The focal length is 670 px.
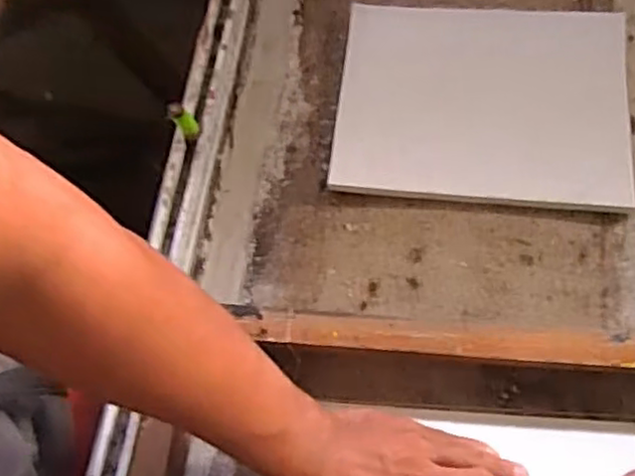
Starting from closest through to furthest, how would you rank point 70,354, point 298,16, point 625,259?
point 70,354 < point 625,259 < point 298,16

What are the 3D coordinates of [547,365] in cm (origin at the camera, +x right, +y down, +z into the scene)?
(17.5, 9.7, 49.3)

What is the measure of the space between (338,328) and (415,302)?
3.25 inches

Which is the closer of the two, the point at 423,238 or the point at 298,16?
the point at 423,238

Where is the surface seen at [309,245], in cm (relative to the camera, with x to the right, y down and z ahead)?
(-0.4, 0.6, 59.9)

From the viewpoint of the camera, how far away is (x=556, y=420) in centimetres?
50.7

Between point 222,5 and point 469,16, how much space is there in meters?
0.239

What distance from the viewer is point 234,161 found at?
2.088ft

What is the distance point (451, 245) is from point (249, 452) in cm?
23.5

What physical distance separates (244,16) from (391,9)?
0.467ft

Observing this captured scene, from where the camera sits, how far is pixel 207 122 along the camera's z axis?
2.035 ft

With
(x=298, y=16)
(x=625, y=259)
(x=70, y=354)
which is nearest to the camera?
(x=70, y=354)

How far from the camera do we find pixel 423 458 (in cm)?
48.4

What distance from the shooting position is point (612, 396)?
49.9 centimetres

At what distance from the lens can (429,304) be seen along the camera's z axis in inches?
22.21

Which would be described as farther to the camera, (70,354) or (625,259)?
(625,259)

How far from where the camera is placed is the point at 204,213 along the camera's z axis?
0.620 metres

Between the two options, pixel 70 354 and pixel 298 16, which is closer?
pixel 70 354

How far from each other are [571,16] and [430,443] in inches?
16.01

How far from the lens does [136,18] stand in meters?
1.563

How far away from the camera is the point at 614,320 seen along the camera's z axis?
52.4 cm

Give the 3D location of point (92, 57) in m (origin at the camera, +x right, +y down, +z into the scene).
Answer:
(-0.491, -0.413, 1.596)

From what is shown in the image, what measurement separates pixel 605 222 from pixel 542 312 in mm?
99
